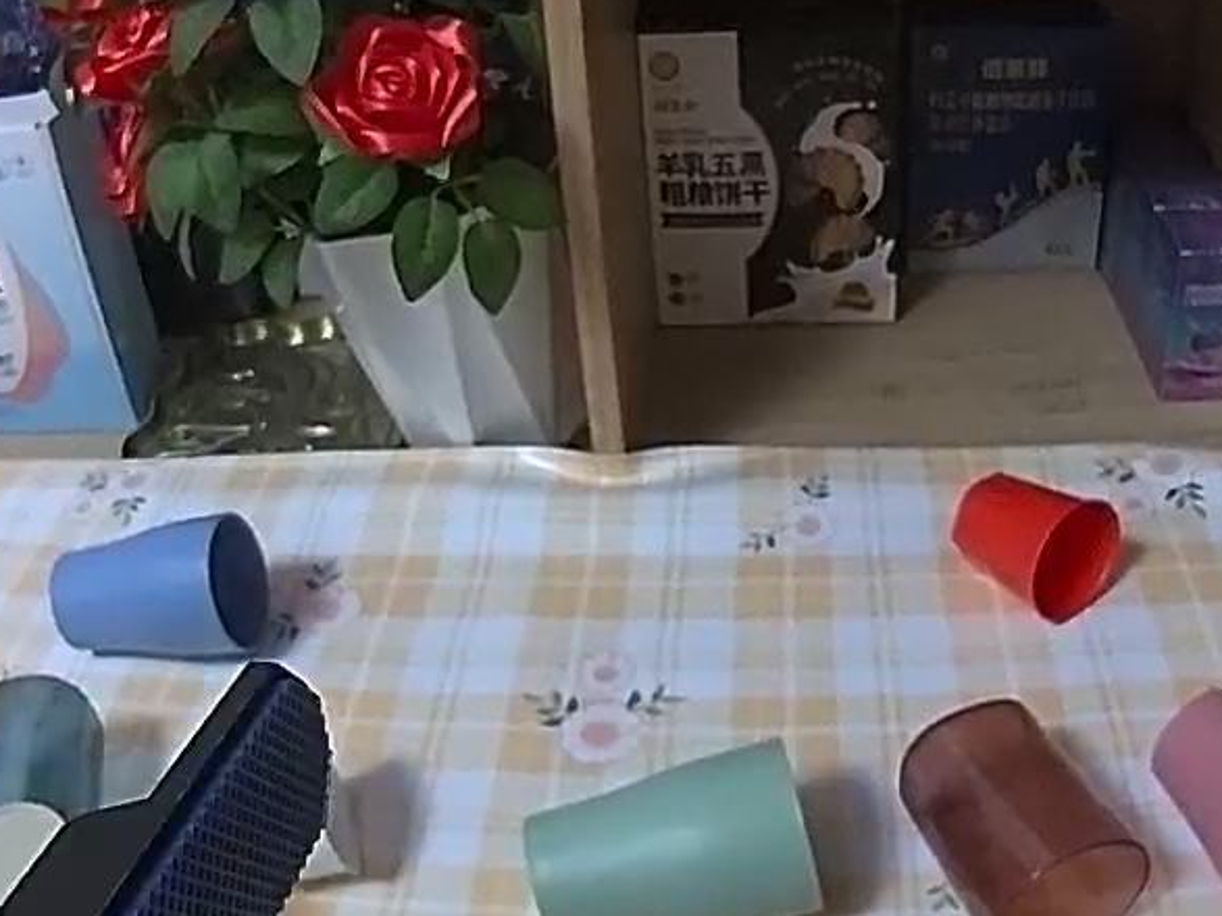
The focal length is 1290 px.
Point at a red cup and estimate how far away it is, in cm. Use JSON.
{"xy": [1039, 546], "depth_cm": 60.6}
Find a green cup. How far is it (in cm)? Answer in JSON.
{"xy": [675, 844], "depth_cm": 45.2}
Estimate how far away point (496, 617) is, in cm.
64.4
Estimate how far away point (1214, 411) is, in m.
0.84
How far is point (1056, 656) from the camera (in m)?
0.61
